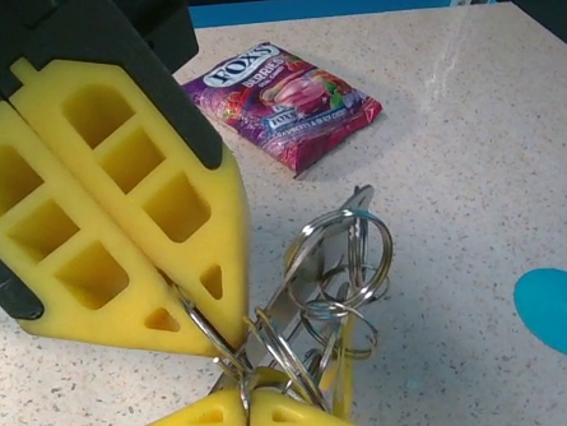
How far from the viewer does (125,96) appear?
3.54 inches

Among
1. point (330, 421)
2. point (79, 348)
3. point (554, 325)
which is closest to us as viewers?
point (330, 421)

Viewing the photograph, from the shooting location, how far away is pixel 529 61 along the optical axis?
0.621 m

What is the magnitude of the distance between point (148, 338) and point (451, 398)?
27.6cm

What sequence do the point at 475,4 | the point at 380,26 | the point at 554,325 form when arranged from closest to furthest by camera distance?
the point at 554,325 → the point at 380,26 → the point at 475,4

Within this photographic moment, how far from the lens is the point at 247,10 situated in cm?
65.1

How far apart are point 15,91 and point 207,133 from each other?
0.114 ft

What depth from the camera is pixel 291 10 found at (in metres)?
0.667

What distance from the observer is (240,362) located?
0.314 feet

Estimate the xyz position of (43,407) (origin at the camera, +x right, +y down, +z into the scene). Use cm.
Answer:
(-13.9, 11.3, 27.4)

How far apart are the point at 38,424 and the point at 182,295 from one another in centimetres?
23.7

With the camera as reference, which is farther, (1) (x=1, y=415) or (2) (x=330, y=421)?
(1) (x=1, y=415)

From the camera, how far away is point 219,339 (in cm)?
9.4

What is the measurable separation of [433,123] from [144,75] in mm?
461

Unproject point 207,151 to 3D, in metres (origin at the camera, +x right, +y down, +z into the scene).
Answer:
(-0.014, -0.011, 0.093)

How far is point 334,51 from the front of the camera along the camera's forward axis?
0.584 m

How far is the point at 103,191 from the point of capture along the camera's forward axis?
0.089 m

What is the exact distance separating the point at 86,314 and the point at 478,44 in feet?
2.144

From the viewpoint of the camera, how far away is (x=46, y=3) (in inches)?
3.45

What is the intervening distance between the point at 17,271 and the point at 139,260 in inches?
0.85

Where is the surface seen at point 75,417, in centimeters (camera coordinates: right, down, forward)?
(-12.0, 11.8, 27.3)

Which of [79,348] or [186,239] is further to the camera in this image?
[79,348]

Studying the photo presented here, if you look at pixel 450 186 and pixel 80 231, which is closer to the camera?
pixel 80 231
